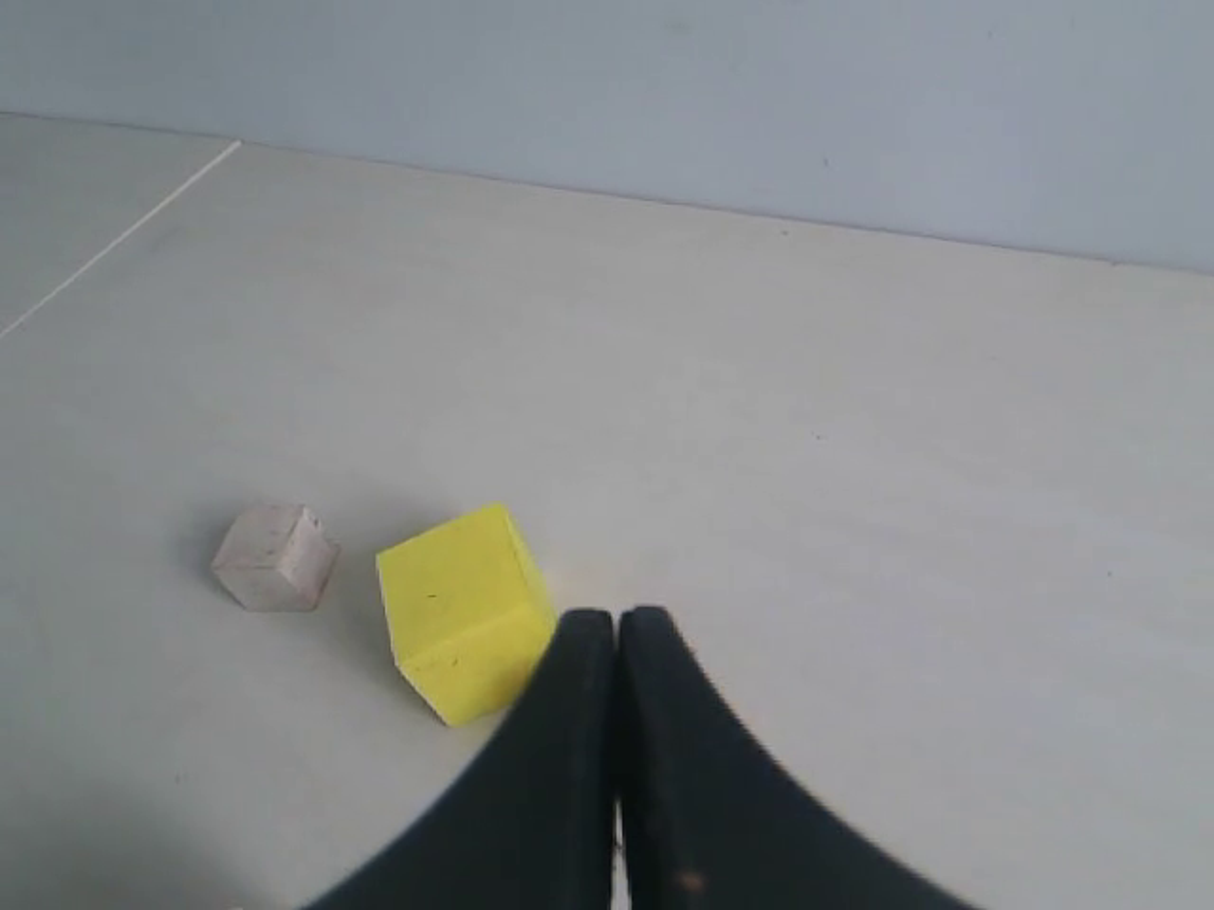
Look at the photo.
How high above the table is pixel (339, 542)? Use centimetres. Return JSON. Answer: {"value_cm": 0.0}
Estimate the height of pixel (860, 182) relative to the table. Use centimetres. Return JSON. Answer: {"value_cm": 3.2}
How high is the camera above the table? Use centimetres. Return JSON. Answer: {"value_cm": 36.7}
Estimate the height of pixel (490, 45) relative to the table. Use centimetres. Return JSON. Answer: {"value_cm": 11.1}
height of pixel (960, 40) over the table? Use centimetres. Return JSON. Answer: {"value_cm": 12.3}
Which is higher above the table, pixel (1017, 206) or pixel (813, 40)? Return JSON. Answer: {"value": "pixel (813, 40)"}
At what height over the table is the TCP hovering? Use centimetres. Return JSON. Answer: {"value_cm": 26.1}
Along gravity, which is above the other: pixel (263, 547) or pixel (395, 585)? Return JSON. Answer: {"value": "pixel (395, 585)"}
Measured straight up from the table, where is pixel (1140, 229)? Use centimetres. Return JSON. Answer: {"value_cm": 2.2}
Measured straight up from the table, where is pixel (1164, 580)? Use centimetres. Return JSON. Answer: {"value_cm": 0.0}
